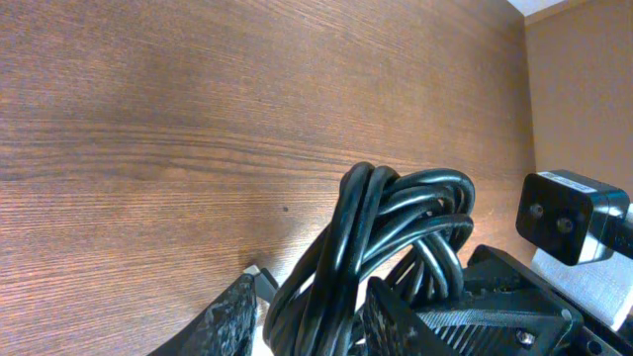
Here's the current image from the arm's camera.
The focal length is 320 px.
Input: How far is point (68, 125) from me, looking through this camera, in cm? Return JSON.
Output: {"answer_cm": 21.6}
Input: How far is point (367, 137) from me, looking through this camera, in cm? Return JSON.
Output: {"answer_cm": 40.3}
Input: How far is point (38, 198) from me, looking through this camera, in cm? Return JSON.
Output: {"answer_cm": 20.4}
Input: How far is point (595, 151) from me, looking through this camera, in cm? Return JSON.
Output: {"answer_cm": 70.4}
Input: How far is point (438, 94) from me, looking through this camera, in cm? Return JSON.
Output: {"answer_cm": 51.8}
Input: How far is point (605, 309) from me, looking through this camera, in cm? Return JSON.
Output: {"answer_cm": 16.1}
